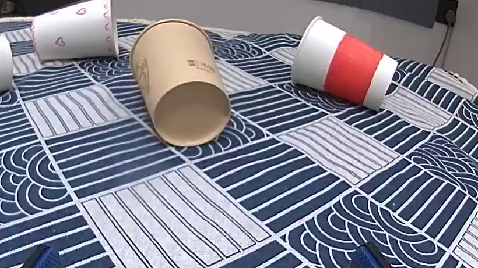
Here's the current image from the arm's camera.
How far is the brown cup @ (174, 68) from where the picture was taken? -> 22.1 cm
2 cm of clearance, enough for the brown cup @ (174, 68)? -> no
